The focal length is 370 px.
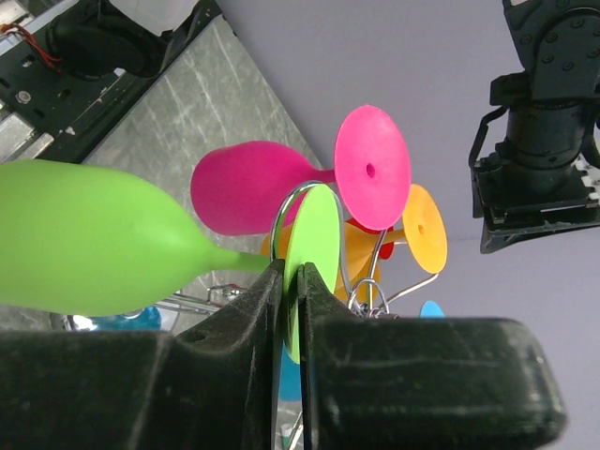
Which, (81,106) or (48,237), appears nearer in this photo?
(48,237)

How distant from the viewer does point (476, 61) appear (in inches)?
22.17

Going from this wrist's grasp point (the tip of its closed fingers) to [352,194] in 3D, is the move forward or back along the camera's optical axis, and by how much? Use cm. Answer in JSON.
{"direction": "forward", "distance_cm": 6.3}

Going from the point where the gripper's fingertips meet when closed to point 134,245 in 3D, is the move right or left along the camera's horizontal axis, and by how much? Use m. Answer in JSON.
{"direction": "left", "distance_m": 0.068}

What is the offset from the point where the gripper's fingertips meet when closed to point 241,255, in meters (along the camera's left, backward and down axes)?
(0.027, -0.019, -0.002)

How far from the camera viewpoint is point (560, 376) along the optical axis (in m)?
0.645

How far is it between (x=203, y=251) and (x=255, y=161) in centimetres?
12.5

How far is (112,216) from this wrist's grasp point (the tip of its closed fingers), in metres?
0.081

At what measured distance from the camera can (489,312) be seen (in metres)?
0.777

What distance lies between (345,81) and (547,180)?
16.87 inches

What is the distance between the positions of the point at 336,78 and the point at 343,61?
0.037 m

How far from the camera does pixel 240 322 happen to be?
3.28 inches

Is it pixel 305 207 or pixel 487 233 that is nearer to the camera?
pixel 305 207

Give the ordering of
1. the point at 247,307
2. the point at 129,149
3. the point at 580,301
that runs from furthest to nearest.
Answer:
the point at 580,301 → the point at 129,149 → the point at 247,307

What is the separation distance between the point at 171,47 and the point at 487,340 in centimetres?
38.4

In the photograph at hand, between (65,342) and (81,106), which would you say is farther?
(81,106)

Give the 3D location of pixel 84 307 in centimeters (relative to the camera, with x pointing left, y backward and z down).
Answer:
(9.2, -15.2, 3.6)

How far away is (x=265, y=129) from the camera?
26.05 inches

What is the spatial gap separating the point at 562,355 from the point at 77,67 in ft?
2.833

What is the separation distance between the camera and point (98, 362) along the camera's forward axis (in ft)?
0.104

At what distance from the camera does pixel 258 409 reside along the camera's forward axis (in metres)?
0.063

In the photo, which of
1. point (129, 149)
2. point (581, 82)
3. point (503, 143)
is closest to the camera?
point (581, 82)

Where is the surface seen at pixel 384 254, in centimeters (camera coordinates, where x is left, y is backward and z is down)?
(-14.0, -66.2, 5.8)

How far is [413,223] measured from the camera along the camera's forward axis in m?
0.300

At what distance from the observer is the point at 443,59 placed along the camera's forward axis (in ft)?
1.890

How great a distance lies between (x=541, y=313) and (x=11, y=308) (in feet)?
2.760

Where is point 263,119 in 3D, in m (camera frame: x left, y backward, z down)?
(0.077, -0.661, -0.184)
